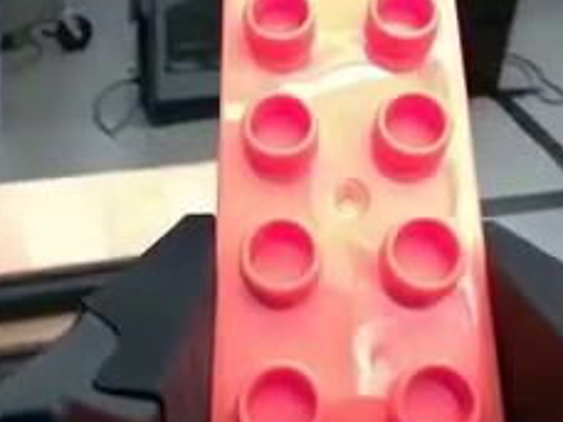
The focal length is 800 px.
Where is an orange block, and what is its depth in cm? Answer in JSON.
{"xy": [359, 408], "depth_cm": 8.3}
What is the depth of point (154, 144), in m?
2.018
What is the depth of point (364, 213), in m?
0.092
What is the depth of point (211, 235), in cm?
9.5
